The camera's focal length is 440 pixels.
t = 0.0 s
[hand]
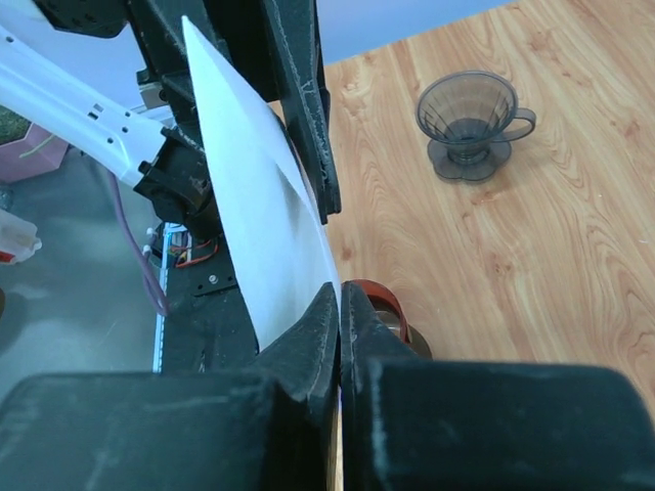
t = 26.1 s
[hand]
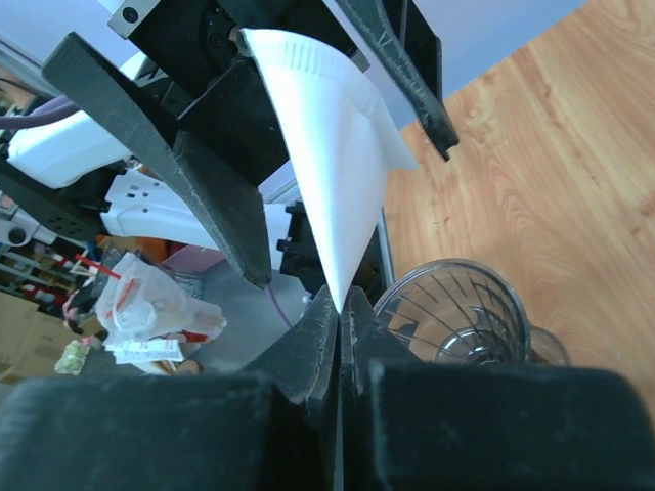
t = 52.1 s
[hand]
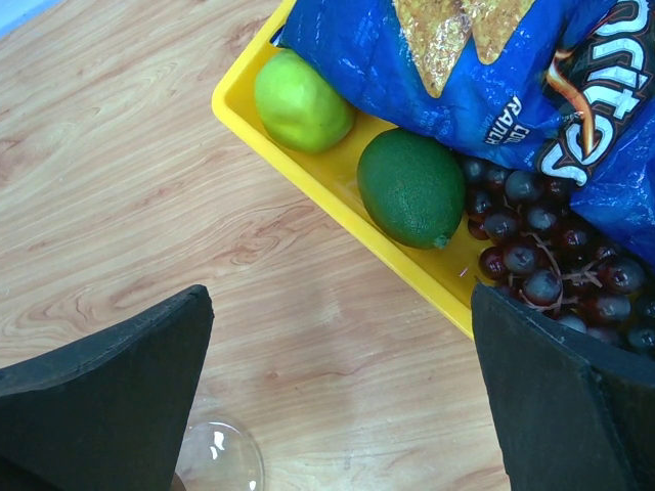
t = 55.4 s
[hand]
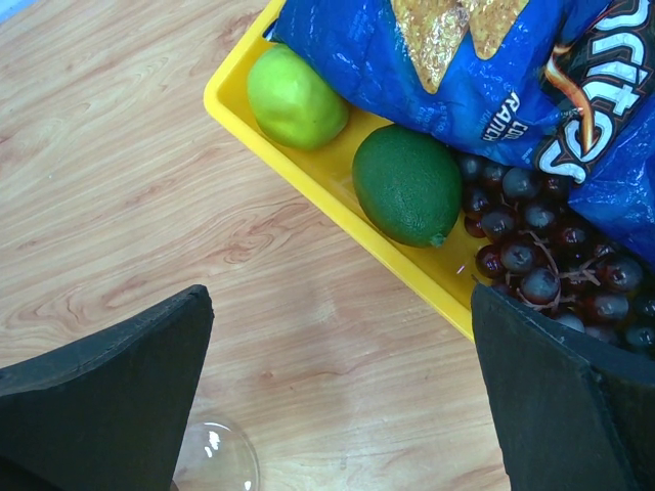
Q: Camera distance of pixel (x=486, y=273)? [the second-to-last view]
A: Pixel (x=486, y=273) sits about 0.261 metres away.
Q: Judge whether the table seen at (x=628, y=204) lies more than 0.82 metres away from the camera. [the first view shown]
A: No
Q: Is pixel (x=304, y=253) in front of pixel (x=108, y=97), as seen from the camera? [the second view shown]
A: No
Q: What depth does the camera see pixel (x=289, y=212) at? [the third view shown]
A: Roughly 0.354 metres from the viewpoint.
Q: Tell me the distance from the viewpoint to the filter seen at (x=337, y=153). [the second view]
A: I'd estimate 0.116 metres.
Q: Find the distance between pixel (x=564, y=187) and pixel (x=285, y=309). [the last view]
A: approx 0.208 metres
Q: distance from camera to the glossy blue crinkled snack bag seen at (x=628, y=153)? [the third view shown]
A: The camera is 0.208 metres from the glossy blue crinkled snack bag seen at (x=628, y=153).
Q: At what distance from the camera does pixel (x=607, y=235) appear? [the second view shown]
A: Depth: 0.403 metres.
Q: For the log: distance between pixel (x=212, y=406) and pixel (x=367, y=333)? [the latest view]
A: They're about 0.139 metres apart.
